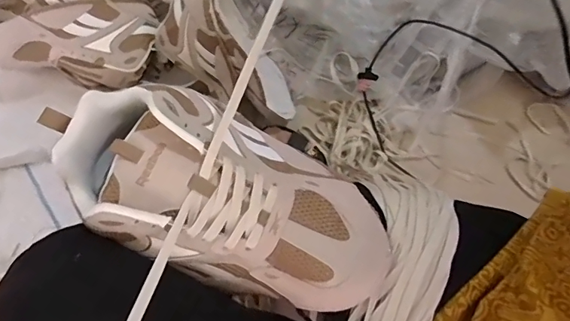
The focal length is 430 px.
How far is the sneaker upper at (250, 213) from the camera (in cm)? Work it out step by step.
Endpoints: (67, 126), (387, 275)
Actual span ≈ 28.4 cm
Apparent span = √((387 - 67)² + (275 - 126)²) = 353 px
Depth = focal length · actual span / apparent span = 430 · 28.4 / 353 = 34.6 cm
